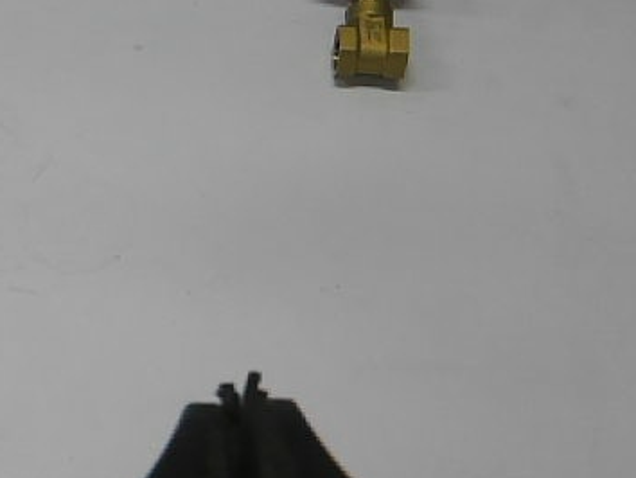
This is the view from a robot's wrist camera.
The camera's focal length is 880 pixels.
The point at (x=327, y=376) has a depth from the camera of 35 centimetres.
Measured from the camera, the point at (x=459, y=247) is 40 centimetres away.
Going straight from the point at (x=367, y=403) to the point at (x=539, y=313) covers 9 centimetres.
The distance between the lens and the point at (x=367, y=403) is 35 centimetres.
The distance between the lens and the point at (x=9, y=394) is 33 centimetres.
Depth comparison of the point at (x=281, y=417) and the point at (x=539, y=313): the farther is the point at (x=539, y=313).
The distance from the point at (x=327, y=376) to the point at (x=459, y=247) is 9 centimetres.
